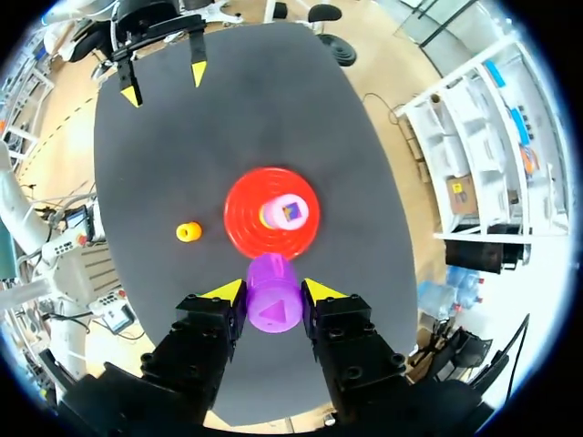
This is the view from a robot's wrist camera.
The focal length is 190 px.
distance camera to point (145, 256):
311 mm
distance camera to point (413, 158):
1238 mm
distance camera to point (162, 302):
310 mm
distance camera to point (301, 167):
360 mm
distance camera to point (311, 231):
336 mm
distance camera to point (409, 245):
389 mm
